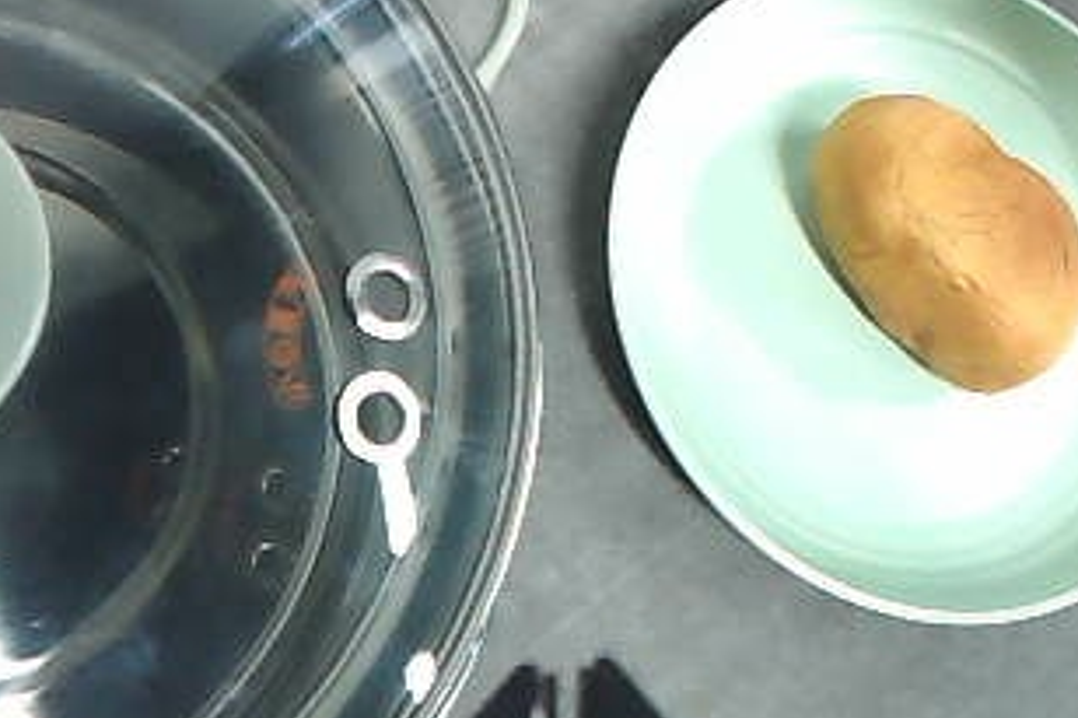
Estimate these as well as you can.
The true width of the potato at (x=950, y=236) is 6.2 cm.
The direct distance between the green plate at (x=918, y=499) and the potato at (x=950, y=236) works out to 8.1 cm.
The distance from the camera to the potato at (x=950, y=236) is 45.3 cm.
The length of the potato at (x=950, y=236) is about 9.5 cm.
